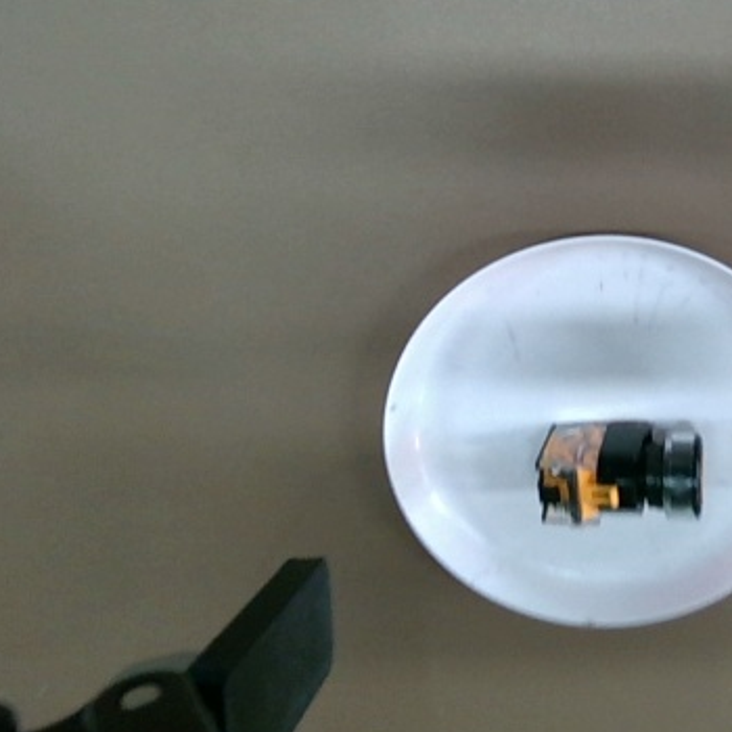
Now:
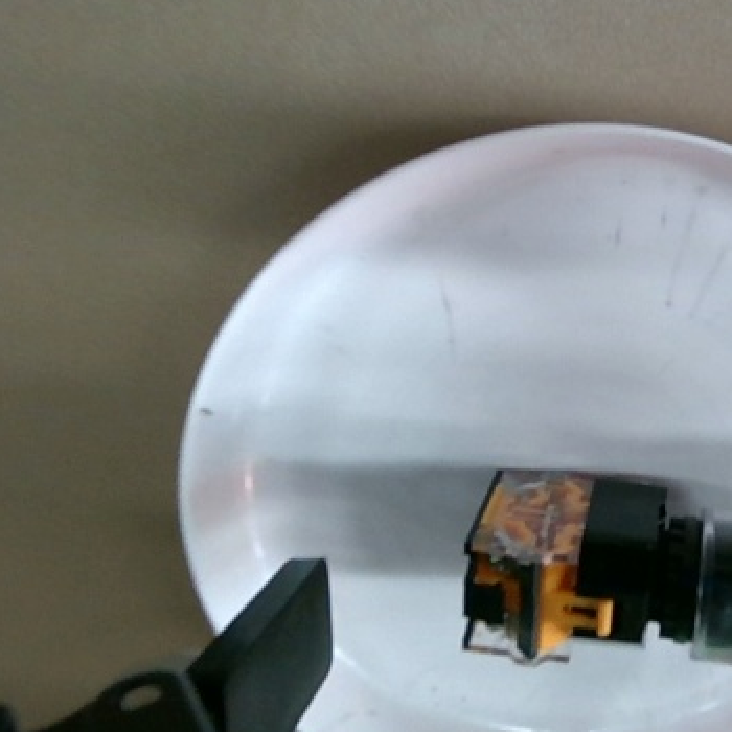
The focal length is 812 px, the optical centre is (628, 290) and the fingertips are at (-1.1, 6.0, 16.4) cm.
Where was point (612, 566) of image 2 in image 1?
[615, 470]
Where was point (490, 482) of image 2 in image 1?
[548, 430]
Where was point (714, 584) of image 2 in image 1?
[672, 475]
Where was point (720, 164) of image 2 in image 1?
[651, 246]
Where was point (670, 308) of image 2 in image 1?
[637, 323]
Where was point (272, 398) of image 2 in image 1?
[425, 396]
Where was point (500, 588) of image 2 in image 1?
[557, 487]
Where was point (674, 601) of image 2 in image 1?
[651, 484]
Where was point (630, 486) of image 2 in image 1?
[627, 425]
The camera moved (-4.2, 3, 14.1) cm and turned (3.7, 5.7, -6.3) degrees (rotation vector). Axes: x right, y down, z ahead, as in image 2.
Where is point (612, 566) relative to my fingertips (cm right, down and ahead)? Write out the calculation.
Same point in image 1: (615, 470)
Lens distortion: small
Corrected for the turn = (615, 470) rotated by (-3.7, -5.7, 6.3) degrees = (510, 520)
Disparity in x = 510 − 612 = -102 px
Pixels from centre = 510 − 628 = -118 px
Depth = (focal length × move right − pixels from centre × move ahead) ÷ disparity = (812 × (-4.2) − (-118) × 14.1) ÷ (-102) = (-3410.4 − (-1663.8)) ÷ (-102) = -1746.6 ÷ (-102) = 17.1 cm
Right of the camera = (x − centre x) × depth ÷ focal length = (612 − 628) × 17.1 ÷ 812 = -0.3 cm
Down from the camera = (y − centre y) × depth ÷ focal length = (566 − 290) × 17.1 ÷ 812 = 5.8 cm
Offset = (right, down, depth) − fingertips = (-0.3, 5.8, 17.1) − (-1.1, 6.0, 16.4) = (0.8, -0.2, 0.7) cm
Between the fingers? maybe
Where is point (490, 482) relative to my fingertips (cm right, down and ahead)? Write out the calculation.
Same point in image 1: (548, 430)
Lens distortion: small
Corrected for the turn = (548, 430) rotated by (-3.7, -5.7, 6.3) degrees = (446, 473)
Disparity in x = 446 − 490 = -44 px
Pixels from centre = 446 − 628 = -182 px
Depth = (focal length × move right − pixels from centre × move ahead) ÷ disparity = (812 × (-4.2) − (-182) × 14.1) ÷ (-44) = (-3410.4 − (-2566.2)) ÷ (-44) = -844.2 ÷ (-44) = 19.2 cm
Right of the camera = (x − centre x) × depth ÷ focal length = (490 − 628) × 19.2 ÷ 812 = -3.3 cm
Down from the camera = (y − centre y) × depth ÷ focal length = (482 − 290) × 19.2 ÷ 812 = 4.5 cm
Offset = (right, down, depth) − fingertips = (-3.3, 4.5, 19.2) − (-1.1, 6.0, 16.4) = (-2.2, -1.5, 2.8) cm
Between the fingers? no
